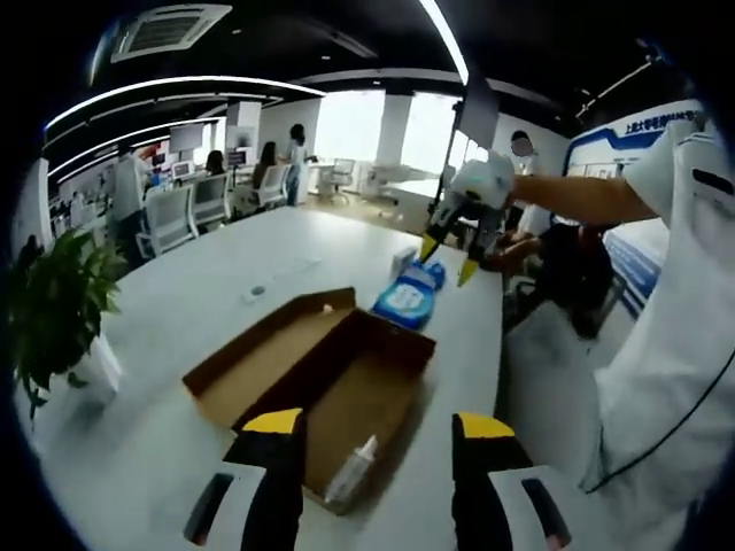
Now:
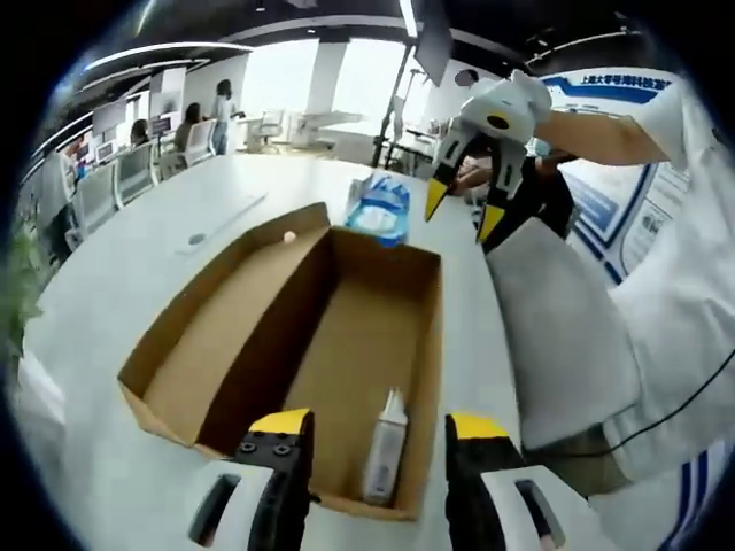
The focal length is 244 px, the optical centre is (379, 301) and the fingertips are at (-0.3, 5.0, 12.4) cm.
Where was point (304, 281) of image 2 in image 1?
[328, 349]
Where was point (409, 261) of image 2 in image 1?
[411, 345]
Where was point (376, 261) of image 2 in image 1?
[386, 341]
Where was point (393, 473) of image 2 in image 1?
[349, 489]
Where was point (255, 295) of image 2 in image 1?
[291, 352]
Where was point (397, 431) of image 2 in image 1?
[364, 464]
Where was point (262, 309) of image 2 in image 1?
[292, 363]
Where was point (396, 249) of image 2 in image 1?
[401, 335]
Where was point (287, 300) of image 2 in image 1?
[313, 360]
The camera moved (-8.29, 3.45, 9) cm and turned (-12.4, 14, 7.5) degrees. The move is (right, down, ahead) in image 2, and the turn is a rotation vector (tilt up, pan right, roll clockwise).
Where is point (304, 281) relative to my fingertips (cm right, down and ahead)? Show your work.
Match in image 1: (328, 349)
Lens distortion: small
With the camera's turn undone = (328, 349) rotated by (12.4, -14, -7.5) degrees = (267, 308)
Disparity in x = 267 − 304 = -37 px
Pixels from centre = 267 − 379 = -112 px
Depth = (focal length × move right − pixels from centre × move ahead) / disparity = (244 × (-8.29) − (-112) × 9) / (-37) = (-2022.76 − (-1008)) / (-37) = -1014.76 / (-37) = 27.4 cm
Right of the camera ≈ -8.7 cm
Down from the camera ≈ -2.3 cm
Offset = (right, down, depth) − fingertips = (-8.7, -2.3, 27.4) − (-0.3, 5.0, 12.4) = (-8.4, -7.3, 15.0) cm
Is that point where the fingertips would close? no
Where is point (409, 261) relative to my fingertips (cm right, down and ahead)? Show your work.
Match in image 1: (411, 345)
Lens distortion: small
With the camera's turn undone = (411, 345) rotated by (12.4, -14, -7.5) degrees = (353, 291)
Disparity in x = 353 − 409 = -56 px
Pixels from centre = 353 − 379 = -26 px
Depth = (focal length × move right − pixels from centre × move ahead) / disparity = (244 × (-8.29) − (-26) × 9) / (-56) = (-2022.76 − (-234)) / (-56) = -1788.76 / (-56) = 31.9 cm
Right of the camera ≈ 4.0 cm
Down from the camera ≈ -5.4 cm
Offset = (right, down, depth) − fingertips = (4.0, -5.4, 31.9) − (-0.3, 5.0, 12.4) = (4.3, -10.4, 19.5) cm
Is that point where the fingertips would close? no
